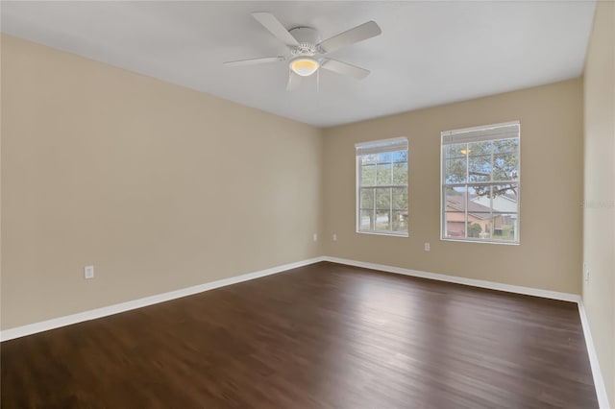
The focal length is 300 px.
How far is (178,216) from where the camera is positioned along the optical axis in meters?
3.68

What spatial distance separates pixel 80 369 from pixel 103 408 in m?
0.59

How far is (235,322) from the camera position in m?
2.90

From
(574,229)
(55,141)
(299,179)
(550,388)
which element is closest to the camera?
(550,388)

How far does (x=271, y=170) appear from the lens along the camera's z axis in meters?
4.83

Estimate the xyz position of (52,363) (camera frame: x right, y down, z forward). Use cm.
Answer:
(-184, 115, 216)

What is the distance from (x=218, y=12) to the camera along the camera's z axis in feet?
7.19

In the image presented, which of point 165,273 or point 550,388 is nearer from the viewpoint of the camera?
point 550,388

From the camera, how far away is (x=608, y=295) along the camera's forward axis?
1.60 meters

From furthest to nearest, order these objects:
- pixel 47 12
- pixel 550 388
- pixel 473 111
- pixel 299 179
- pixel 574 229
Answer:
pixel 299 179
pixel 473 111
pixel 574 229
pixel 47 12
pixel 550 388

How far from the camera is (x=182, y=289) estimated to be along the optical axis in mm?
3709

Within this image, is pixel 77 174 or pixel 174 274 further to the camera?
pixel 174 274

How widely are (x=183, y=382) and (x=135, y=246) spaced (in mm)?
1880

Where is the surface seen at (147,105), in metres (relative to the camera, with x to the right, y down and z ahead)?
(-1.81, -1.12, 3.39)

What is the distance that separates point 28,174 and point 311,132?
4039 millimetres

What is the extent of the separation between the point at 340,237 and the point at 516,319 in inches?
121

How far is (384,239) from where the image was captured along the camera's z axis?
5.00 metres

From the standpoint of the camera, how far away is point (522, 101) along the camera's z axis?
3725 mm

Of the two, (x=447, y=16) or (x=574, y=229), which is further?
(x=574, y=229)

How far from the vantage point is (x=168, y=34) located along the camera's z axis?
8.18 ft

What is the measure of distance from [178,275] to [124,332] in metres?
1.05

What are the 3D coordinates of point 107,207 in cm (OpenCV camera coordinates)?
(-206, 3, 308)

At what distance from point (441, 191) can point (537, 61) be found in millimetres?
1916
